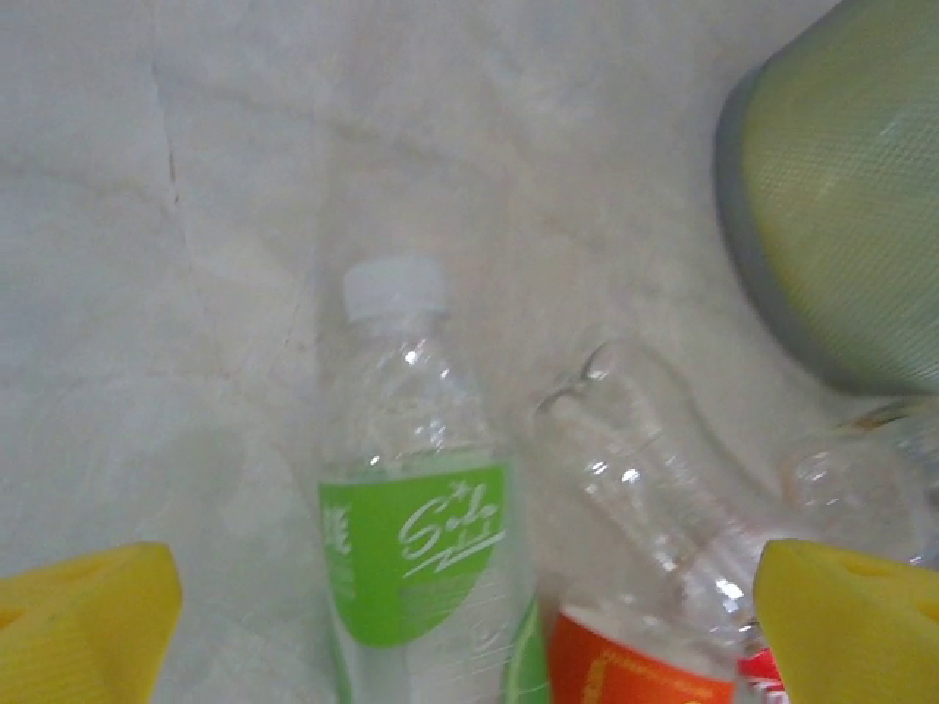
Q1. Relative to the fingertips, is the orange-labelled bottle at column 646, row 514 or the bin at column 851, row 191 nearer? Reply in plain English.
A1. Measured against the orange-labelled bottle at column 646, row 514 and the bin at column 851, row 191, the gripper tips sit closer to the orange-labelled bottle.

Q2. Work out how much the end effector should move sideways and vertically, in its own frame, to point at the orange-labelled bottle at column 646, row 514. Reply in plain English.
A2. The sideways and vertical offset from the gripper's axis to the orange-labelled bottle at column 646, row 514 is 7.9 centimeters right and 9.8 centimeters down.

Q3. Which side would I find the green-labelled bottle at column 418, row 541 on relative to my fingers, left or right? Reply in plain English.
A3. With the gripper as reference, the green-labelled bottle at column 418, row 541 sits to the left.

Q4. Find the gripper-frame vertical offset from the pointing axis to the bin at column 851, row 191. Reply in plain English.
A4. The gripper's vertical error to the bin at column 851, row 191, expressed in its own frame, is 3.2 centimeters up.

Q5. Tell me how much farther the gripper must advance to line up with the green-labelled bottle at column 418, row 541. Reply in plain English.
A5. Looking down the gripper's axis, the fingertips are behind the green-labelled bottle at column 418, row 541 by 4.2 centimeters.

